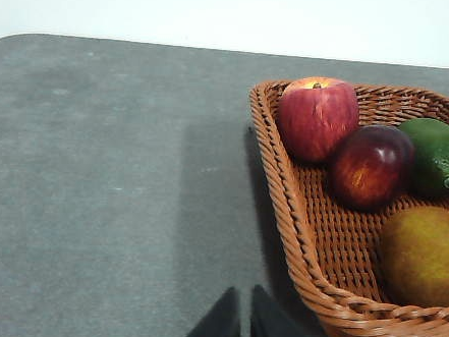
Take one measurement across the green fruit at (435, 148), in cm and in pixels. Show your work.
Actual span ≈ 6.5 cm
Endpoints: (429, 118), (445, 195)
Apparent span = √((445 - 429)² + (195 - 118)²) = 79 px
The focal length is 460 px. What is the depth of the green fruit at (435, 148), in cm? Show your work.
Distance = focal length · actual span / apparent span = 460 · 6.5 / 79 = 37.8 cm
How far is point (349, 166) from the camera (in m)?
0.334
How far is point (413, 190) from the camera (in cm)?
37.0
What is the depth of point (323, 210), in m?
0.348
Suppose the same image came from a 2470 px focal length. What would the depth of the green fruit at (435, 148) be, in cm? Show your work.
Distance = focal length · actual span / apparent span = 2470 · 6.5 / 79 = 203.2 cm
